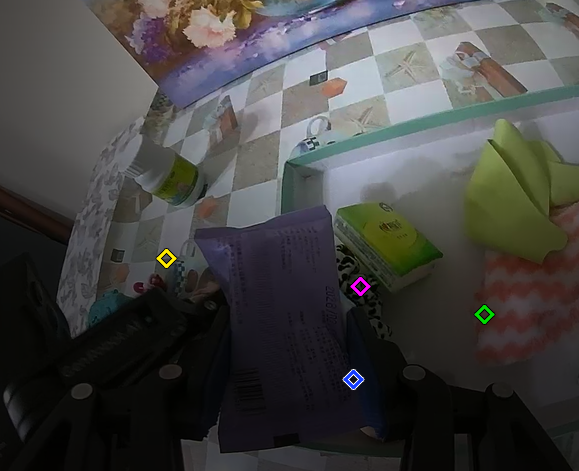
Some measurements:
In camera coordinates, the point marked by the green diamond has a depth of 14 centimeters.
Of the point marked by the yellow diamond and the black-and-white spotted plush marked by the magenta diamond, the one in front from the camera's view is the black-and-white spotted plush marked by the magenta diamond.
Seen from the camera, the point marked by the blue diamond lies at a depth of 10 centimeters.
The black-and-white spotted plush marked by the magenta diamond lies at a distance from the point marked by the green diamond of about 8 centimeters.
